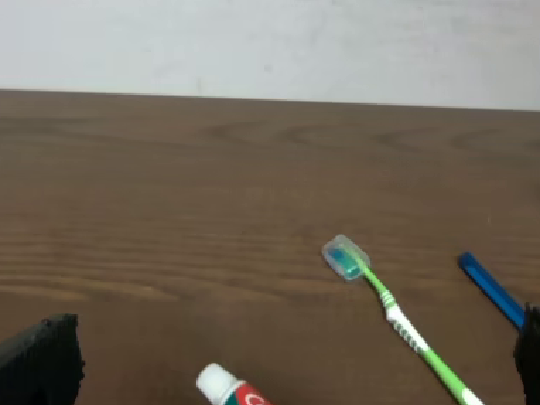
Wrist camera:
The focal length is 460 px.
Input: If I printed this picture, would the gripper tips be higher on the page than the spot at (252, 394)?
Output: yes
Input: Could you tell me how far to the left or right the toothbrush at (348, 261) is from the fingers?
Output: right by 4.4 centimetres
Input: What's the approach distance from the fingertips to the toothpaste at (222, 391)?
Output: 9.4 centimetres
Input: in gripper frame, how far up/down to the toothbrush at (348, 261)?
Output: down by 14.0 centimetres
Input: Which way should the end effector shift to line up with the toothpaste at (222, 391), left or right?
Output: left
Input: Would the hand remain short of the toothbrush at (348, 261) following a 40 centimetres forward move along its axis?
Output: no
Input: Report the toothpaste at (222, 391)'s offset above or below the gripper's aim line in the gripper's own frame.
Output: down by 13.7 centimetres
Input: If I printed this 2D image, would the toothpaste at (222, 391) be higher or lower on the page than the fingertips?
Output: lower
